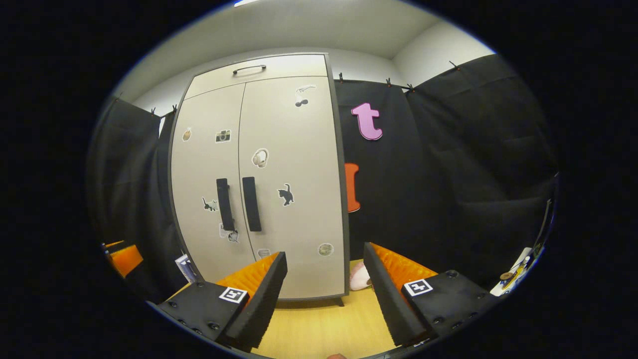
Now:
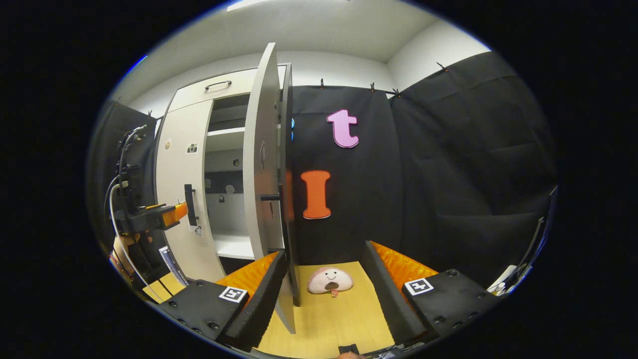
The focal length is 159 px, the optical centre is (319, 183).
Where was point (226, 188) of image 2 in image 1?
hidden
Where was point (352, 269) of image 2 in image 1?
hidden
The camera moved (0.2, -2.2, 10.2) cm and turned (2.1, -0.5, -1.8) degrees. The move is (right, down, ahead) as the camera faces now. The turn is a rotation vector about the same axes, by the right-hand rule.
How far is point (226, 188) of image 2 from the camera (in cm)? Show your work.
Match in image 1: hidden, so can't triangulate
Depth by eye ≈ 37.9 cm
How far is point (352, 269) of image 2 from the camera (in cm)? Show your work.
Match in image 1: hidden, so can't triangulate
Depth by eye ≈ 41.3 cm
